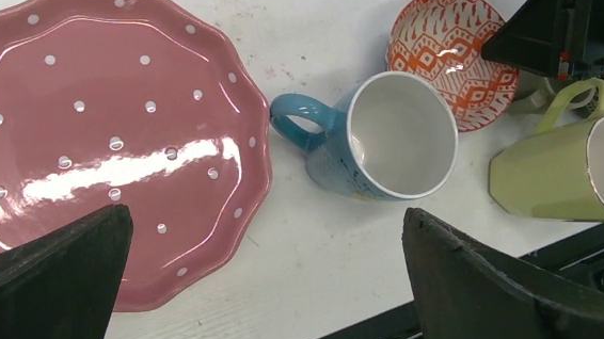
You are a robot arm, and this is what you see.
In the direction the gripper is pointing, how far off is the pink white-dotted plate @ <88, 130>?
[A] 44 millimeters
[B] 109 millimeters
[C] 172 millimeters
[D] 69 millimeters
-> [B] 109 millimeters
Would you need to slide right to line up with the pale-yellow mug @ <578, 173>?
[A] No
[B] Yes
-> [B] Yes
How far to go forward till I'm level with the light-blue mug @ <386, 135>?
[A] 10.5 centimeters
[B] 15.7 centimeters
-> [B] 15.7 centimeters
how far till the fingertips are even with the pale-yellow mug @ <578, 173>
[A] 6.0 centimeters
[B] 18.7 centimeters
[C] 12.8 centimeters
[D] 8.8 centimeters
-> [C] 12.8 centimeters
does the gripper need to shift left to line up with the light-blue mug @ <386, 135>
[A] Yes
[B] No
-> [B] No
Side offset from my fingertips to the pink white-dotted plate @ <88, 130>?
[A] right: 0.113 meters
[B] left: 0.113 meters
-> [B] left: 0.113 meters
